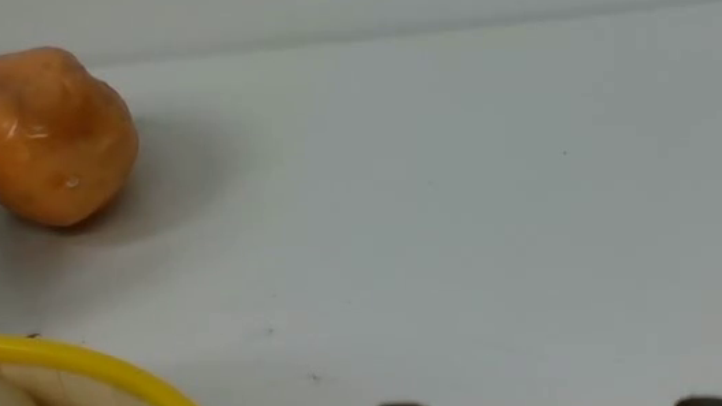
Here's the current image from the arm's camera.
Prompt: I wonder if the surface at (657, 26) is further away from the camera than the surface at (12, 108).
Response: yep

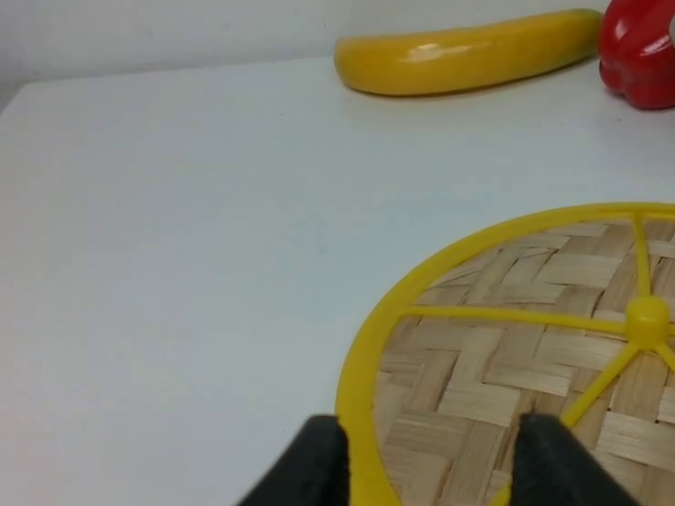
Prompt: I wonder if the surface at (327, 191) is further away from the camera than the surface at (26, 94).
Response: nope

